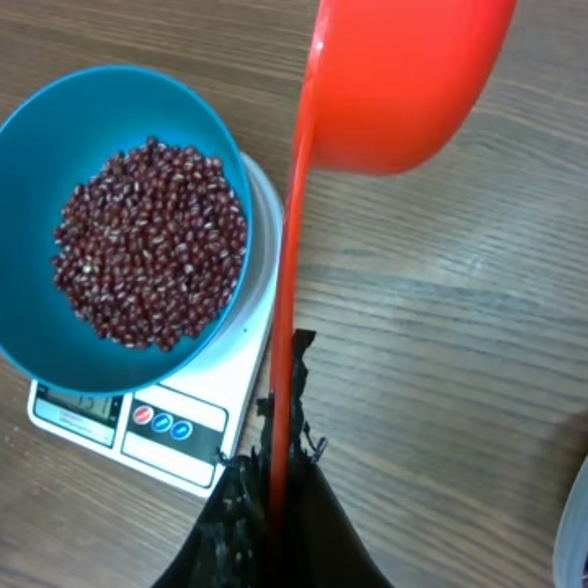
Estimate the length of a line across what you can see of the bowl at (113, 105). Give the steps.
Real span ~ 16.7 cm
Edges: (107, 66), (107, 394)
Span in pixels = 394 - 66 = 328 px
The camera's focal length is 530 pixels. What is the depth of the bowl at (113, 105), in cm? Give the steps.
Distance from the camera = focal length * real span / span in pixels = 530 * 16.7 / 328 = 27.0 cm
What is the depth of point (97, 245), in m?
0.316
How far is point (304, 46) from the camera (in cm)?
35.4
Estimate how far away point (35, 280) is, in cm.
31.6
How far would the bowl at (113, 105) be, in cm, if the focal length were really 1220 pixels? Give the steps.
Distance from the camera = focal length * real span / span in pixels = 1220 * 16.7 / 328 = 62.1 cm
